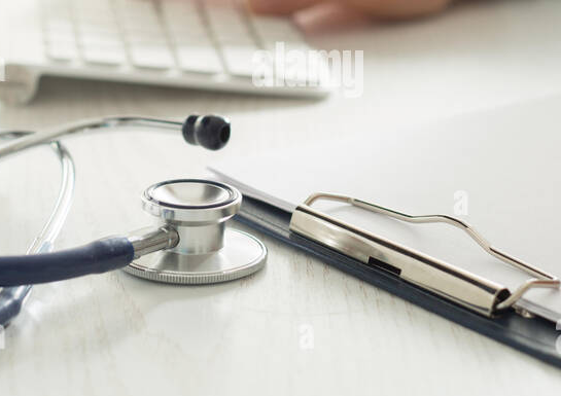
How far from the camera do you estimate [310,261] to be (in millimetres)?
494

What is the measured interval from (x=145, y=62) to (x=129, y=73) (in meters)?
0.01

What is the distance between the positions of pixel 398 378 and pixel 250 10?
0.43 metres

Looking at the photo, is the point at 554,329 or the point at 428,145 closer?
the point at 554,329

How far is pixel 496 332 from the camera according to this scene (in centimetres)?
43

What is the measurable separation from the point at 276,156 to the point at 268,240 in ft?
0.22

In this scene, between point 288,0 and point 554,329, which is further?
point 288,0

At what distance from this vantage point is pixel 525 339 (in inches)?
16.9

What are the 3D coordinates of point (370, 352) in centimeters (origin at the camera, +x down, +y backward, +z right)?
(5, -43, 3)

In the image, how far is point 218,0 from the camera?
0.82 metres

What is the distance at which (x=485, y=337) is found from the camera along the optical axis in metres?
0.44

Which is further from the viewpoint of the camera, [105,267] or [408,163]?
[408,163]

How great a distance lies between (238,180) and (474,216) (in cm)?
10

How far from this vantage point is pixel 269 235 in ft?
1.69

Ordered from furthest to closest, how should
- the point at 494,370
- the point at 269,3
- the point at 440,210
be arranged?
the point at 269,3
the point at 440,210
the point at 494,370

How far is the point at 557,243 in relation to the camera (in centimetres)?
49

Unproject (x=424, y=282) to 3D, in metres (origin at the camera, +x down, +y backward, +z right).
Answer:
(0.03, -0.46, 0.05)

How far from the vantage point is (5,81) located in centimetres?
67

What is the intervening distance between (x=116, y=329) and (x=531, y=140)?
0.24 meters

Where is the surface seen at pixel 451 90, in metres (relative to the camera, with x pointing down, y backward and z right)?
(-0.06, -0.70, 0.09)

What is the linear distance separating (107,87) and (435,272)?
11.6 inches

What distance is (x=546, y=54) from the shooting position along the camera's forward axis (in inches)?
29.8

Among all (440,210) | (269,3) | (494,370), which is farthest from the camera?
(269,3)
